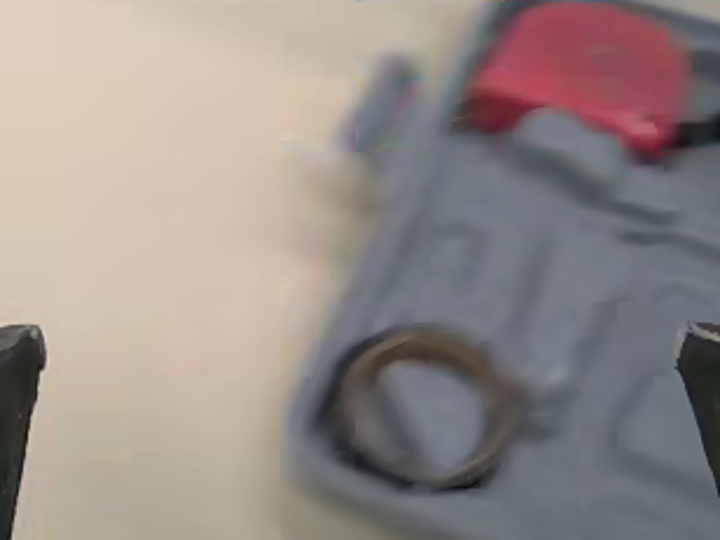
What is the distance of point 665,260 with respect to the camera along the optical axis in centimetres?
25.4

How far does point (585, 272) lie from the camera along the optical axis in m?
0.246

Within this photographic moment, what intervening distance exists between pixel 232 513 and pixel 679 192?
0.506ft

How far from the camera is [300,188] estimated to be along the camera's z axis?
0.881 feet

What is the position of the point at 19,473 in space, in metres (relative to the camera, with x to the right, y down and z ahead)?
(-0.035, 0.021, 0.093)

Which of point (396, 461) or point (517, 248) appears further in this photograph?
point (517, 248)

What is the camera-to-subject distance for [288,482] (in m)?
0.209

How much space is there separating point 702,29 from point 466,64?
3.27 inches

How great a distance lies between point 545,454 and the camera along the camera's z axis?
0.215 m

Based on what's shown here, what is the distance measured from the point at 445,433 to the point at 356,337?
31 millimetres

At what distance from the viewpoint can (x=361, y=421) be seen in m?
0.210

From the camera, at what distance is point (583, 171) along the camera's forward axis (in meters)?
0.267

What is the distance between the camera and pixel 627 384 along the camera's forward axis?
0.753 ft

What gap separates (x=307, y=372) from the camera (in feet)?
0.695

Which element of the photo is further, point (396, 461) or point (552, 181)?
point (552, 181)

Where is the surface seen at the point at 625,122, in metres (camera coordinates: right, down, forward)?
(0.076, -0.042, 0.270)

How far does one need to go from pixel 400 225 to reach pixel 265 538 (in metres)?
0.088

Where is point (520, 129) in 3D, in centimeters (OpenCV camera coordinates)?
(4.7, -4.1, 27.5)

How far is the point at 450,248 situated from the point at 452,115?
0.149ft
